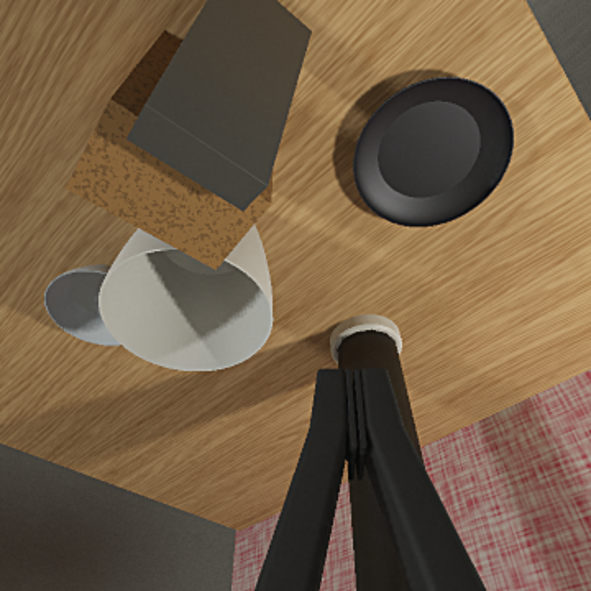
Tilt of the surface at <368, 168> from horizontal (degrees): 25°
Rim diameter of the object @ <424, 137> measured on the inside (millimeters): 142 mm
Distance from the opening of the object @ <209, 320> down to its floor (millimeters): 120 mm
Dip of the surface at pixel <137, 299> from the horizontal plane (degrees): 82°
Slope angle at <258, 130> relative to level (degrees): 74°
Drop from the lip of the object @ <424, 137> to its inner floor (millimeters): 16 mm
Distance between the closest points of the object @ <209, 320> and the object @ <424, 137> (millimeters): 104 mm
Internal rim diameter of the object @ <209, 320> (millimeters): 142 mm
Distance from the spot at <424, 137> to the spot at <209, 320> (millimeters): 276 mm
